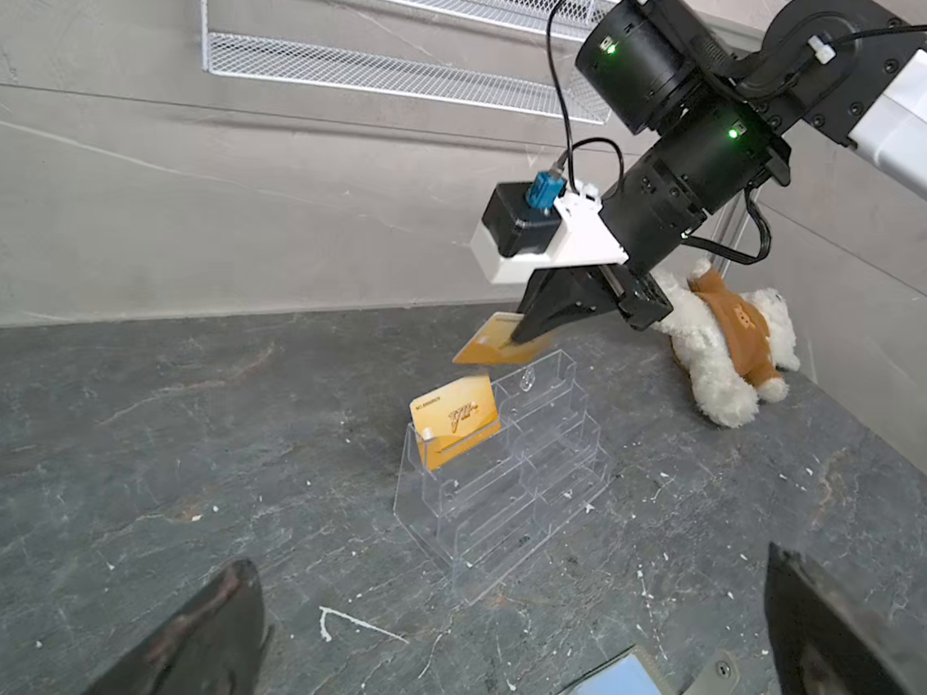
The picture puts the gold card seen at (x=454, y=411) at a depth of 47 centimeters.
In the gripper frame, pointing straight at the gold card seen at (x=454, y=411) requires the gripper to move down.
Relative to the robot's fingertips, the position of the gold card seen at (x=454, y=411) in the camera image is higher.
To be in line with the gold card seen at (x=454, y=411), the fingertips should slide 6 centimeters to the left.
